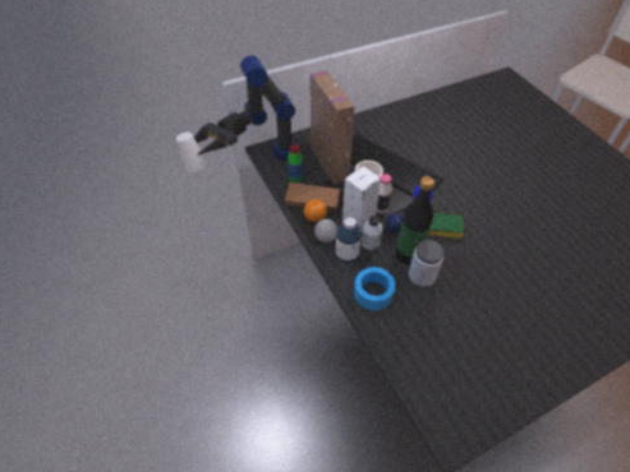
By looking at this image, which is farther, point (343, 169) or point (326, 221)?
point (343, 169)

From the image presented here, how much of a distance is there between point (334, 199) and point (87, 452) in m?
1.317

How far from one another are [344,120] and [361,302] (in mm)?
520

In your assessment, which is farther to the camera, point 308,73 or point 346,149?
point 308,73

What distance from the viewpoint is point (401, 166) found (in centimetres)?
159.1

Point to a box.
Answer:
(361, 197)

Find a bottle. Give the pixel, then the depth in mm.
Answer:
(415, 222), 1216 mm

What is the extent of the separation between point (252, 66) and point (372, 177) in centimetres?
45.3

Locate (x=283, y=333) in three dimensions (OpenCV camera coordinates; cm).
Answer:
(-13.8, 42.8, 210.4)

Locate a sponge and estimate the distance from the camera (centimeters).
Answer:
(446, 226), 141.3 centimeters

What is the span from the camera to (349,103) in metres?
1.347

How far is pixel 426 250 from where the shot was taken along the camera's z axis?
124.0cm

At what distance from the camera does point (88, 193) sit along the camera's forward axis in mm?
2626

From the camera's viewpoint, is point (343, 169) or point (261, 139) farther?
point (261, 139)

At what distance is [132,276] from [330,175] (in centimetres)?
122.6

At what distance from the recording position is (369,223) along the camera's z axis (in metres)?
1.329

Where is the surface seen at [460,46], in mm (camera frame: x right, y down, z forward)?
(600, -780, 1940)

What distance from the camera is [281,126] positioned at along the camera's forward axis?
1.536 metres

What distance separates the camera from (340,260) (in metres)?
1.368

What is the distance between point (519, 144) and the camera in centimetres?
169.0
